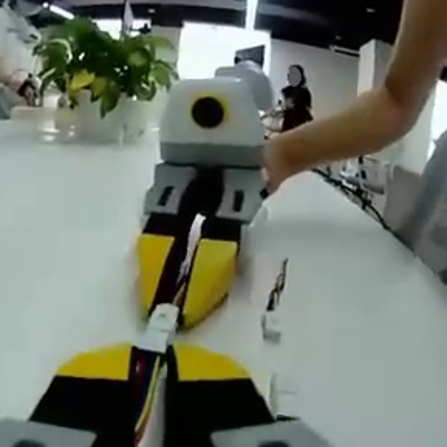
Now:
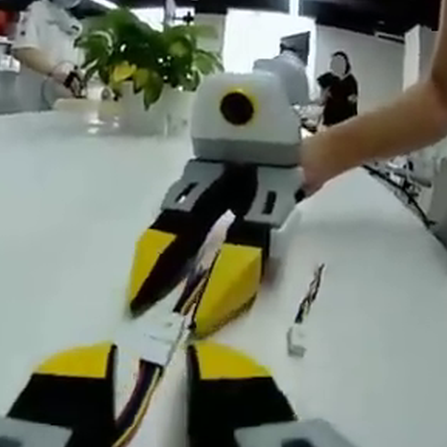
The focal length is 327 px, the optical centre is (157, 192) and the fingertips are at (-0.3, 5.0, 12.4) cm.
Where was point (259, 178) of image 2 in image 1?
[225, 179]
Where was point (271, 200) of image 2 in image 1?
[239, 198]
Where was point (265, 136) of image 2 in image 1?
[235, 140]
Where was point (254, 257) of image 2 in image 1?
[232, 251]
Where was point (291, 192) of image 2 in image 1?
[257, 191]
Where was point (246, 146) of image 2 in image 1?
[217, 149]
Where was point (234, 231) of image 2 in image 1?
[207, 228]
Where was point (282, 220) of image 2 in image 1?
[251, 216]
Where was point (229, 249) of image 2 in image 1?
[207, 244]
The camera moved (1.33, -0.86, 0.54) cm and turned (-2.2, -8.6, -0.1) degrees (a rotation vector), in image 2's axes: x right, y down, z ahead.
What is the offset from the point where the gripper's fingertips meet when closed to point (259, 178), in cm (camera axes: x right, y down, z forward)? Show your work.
Same point in image 1: (225, 179)
Lens distortion: too large to triangulate
Depth by eye ≈ 21.5 cm
Right of the camera ≈ 6.9 cm
Down from the camera ≈ -1.0 cm
From the fingertips = (right, down, depth) − fingertips = (6.9, -1.0, 21.5) − (-0.3, 5.0, 12.4) = (7.2, -6.0, 9.1) cm
Would the fingertips close on that exact spot? no
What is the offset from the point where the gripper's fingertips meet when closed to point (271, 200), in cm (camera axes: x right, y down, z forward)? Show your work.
Same point in image 1: (239, 198)
Lens distortion: too large to triangulate
Depth by eye ≈ 20.1 cm
Right of the camera ≈ 7.3 cm
Down from the camera ≈ 0.5 cm
From the fingertips = (right, down, depth) − fingertips = (7.3, 0.5, 20.1) − (-0.3, 5.0, 12.4) = (7.6, -4.5, 7.7) cm
Would the fingertips close on that exact spot? no
